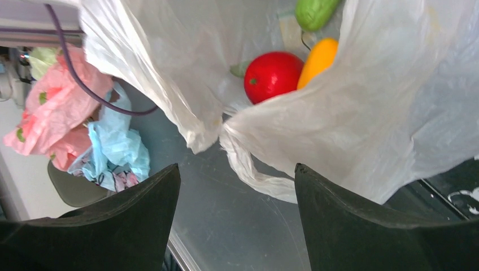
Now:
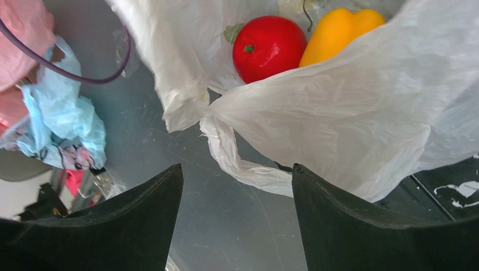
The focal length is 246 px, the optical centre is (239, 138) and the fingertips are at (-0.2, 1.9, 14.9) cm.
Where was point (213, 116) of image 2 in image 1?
[227, 132]
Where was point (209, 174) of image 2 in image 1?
[237, 192]
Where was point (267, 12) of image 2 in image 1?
[274, 48]
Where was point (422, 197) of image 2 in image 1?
[438, 205]
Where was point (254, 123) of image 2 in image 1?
[261, 137]
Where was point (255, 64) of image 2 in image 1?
[258, 92]
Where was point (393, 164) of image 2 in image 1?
[389, 174]
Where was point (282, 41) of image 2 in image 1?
[279, 71]
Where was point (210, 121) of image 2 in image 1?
[226, 137]
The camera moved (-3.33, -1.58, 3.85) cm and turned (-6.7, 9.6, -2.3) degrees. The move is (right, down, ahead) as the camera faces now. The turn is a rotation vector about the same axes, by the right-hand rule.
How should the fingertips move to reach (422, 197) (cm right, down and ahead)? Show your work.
Same point in image 1: (438, 205)
Lens distortion: small
Corrected for the turn = (438, 205) rotated by (6.7, -9.6, 2.3) degrees = (372, 176)
Parallax in x = 372 - 422 = -50 px
Pixels from centre = 372 - 239 = 133 px
Depth = (focal length * move right - pixels from centre * move ahead) / parallax = (246 * (-3.33) - 133 * 3.85) / (-50) = (-819.18 - 512.05) / (-50) = -1331.23 / (-50) = 26.6 cm
Right of the camera ≈ 20.0 cm
Down from the camera ≈ 6.5 cm
Offset = (right, down, depth) - fingertips = (20.0, 6.5, 26.6) - (-0.2, 1.9, 14.9) = (20.2, 4.6, 11.7) cm
Between the fingers? no
